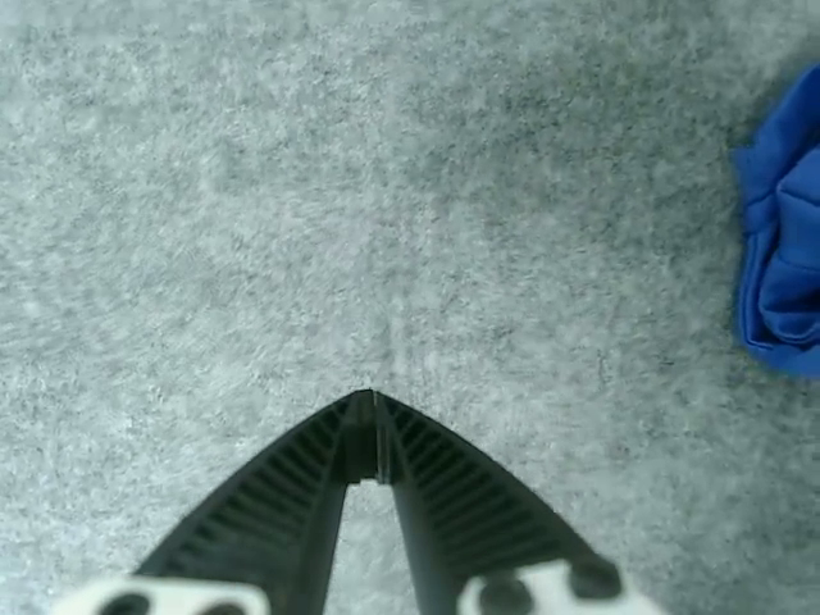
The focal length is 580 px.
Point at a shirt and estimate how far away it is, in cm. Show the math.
Pixel: (782, 255)
Opposite edges: (777, 106), (777, 368)
Span in the image = 368 - 106 = 262 px
Physical span ≈ 8.7 cm
Depth = focal length * physical span / span in the image = 580 * 8.7 / 262 = 19.3 cm
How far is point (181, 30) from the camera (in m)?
0.20
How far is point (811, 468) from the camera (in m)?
0.22
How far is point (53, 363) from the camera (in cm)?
22.9
